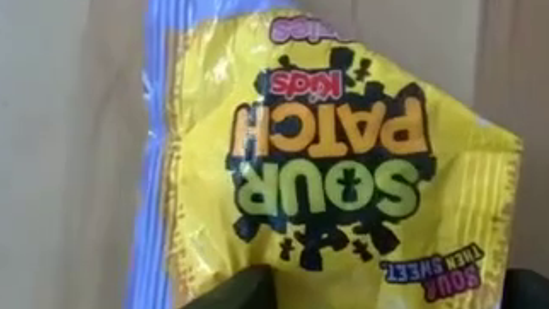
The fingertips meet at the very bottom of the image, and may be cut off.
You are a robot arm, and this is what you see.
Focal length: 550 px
Prompt: is the packet more right than the gripper fingers
Response: no

